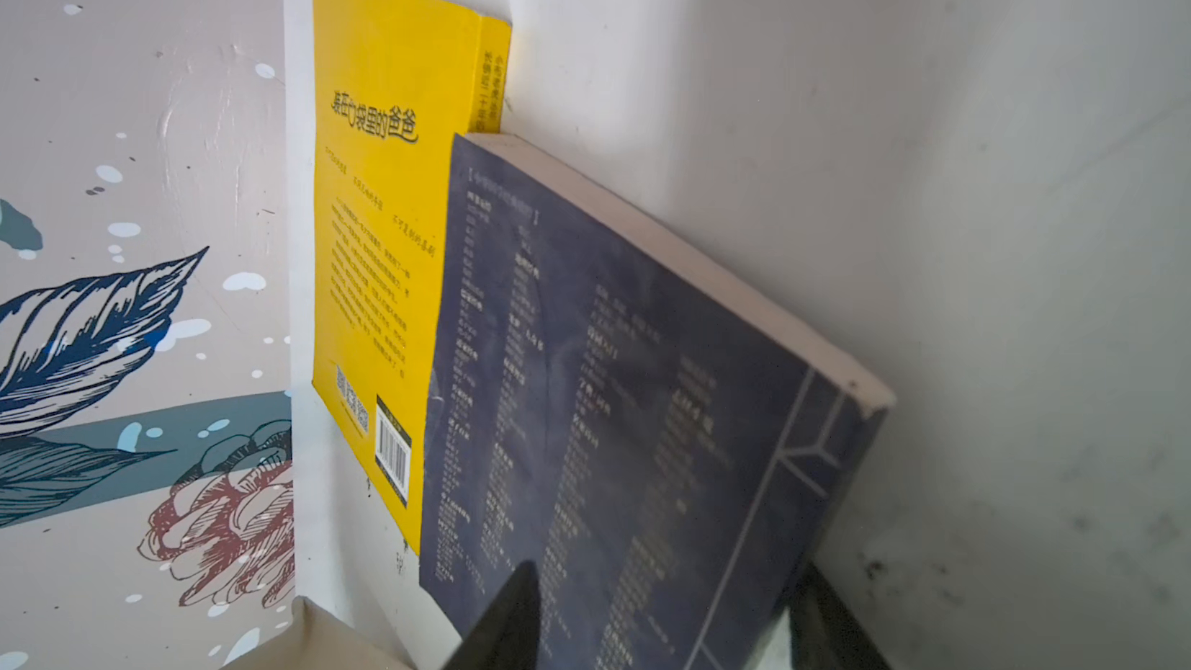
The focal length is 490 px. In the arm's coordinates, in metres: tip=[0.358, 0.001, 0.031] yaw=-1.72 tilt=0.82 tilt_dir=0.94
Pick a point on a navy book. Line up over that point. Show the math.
Navy book: at (646, 439)
Where the gripper would land: (677, 579)
Error right in the picture ~ -0.008 m
Error up in the picture ~ 0.025 m
Picture right, in the arm's axes = (cos(yaw), sin(yaw)) = (cos(-1.72), sin(-1.72)) = (-0.149, -0.989)
Picture up, in the arm's axes = (-sin(yaw), cos(yaw)) = (0.989, -0.149)
Move = error right * picture right + error up * picture up = -0.008 * (-0.149, -0.989) + 0.025 * (0.989, -0.149) = (0.026, 0.004) m
New position = tip + move = (0.358, 0.001) + (0.026, 0.004) = (0.384, 0.005) m
Length of the move = sqrt(0.026**2 + 0.004**2) = 0.026 m
Lined up before the move (within 0.02 m)? 0.026 >= 0.02, so no
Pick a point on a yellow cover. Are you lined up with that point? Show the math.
Yellow cover: at (406, 52)
Where the gripper would land: (677, 579)
Error right in the picture ~ -0.125 m
Error up in the picture ~ 0.123 m
Picture right, in the arm's axes = (cos(yaw), sin(yaw)) = (cos(-1.72), sin(-1.72)) = (-0.149, -0.989)
Picture up, in the arm's axes = (-sin(yaw), cos(yaw)) = (0.989, -0.149)
Move = error right * picture right + error up * picture up = -0.125 * (-0.149, -0.989) + 0.123 * (0.989, -0.149) = (0.140, 0.105) m
New position = tip + move = (0.358, 0.001) + (0.140, 0.105) = (0.498, 0.106) m
Length of the move = sqrt(0.140**2 + 0.105**2) = 0.175 m
Lined up (within 0.02 m)? 0.175 >= 0.02, so no
